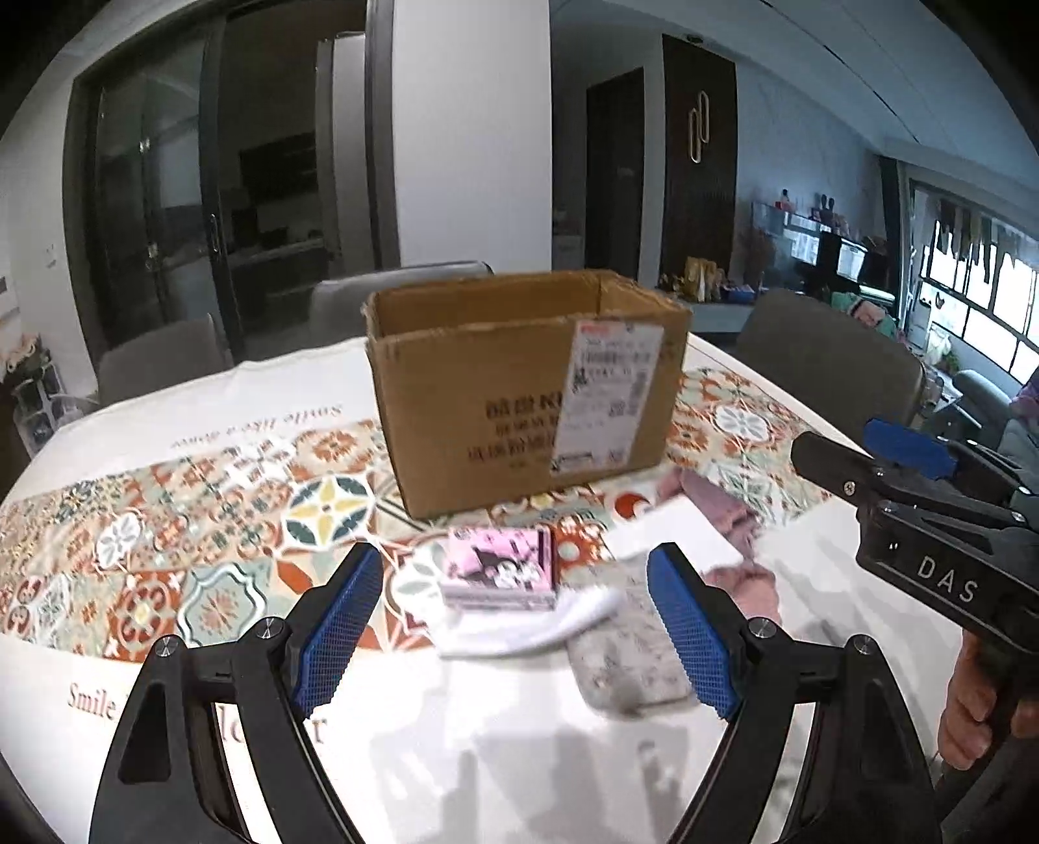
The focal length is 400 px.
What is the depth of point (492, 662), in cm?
21.2
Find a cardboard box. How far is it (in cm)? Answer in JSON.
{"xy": [488, 411], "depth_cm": 26.8}
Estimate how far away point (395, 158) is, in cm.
110.6
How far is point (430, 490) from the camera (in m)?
0.29
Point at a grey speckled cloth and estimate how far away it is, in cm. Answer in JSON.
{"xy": [625, 663], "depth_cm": 18.1}
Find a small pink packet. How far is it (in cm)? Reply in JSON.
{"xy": [495, 567], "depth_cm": 23.8}
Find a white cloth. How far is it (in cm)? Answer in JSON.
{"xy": [510, 631], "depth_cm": 22.2}
